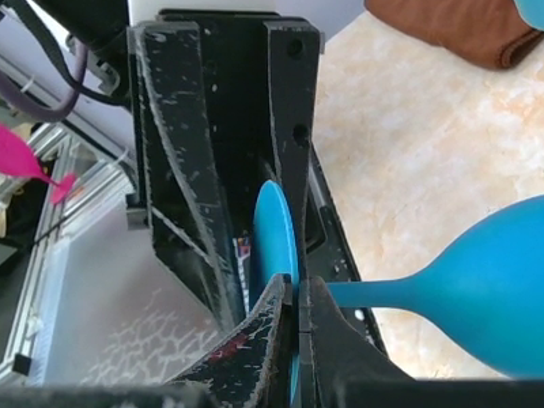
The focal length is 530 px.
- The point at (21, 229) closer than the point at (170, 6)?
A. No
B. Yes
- A.
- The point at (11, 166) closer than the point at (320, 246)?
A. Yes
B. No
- B.
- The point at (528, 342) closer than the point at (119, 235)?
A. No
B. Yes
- B.
